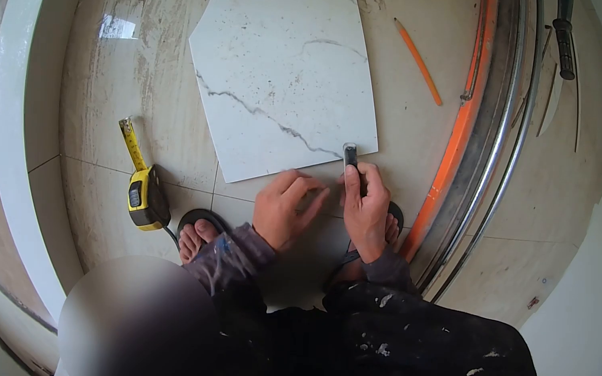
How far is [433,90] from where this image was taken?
1.176ft

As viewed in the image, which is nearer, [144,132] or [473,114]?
[144,132]

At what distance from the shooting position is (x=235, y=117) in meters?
0.33

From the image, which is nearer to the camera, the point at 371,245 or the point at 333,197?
the point at 371,245

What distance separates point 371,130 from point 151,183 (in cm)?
34.6

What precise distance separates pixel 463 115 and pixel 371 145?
204 mm

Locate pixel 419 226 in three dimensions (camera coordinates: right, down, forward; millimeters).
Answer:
(243, 82, 463)

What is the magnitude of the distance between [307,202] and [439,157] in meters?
0.28

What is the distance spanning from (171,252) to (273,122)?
316 millimetres

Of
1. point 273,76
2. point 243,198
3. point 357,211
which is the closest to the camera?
point 273,76

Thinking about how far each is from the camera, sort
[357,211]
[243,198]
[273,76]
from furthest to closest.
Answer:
[243,198] → [357,211] → [273,76]

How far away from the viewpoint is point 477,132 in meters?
0.38

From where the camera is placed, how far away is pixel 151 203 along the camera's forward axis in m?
0.32

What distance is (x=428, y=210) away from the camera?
1.466ft

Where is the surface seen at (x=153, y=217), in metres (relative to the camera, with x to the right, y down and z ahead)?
(-0.218, 0.045, 0.315)

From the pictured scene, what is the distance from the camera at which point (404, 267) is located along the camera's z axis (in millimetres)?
352

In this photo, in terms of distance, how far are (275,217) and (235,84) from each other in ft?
0.62

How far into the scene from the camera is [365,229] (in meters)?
0.34

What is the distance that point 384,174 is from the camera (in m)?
0.42

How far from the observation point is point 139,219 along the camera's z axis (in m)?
0.30

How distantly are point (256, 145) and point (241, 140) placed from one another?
0.02m

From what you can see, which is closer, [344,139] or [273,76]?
[273,76]

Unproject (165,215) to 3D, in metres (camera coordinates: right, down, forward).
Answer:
(-0.217, 0.046, 0.350)
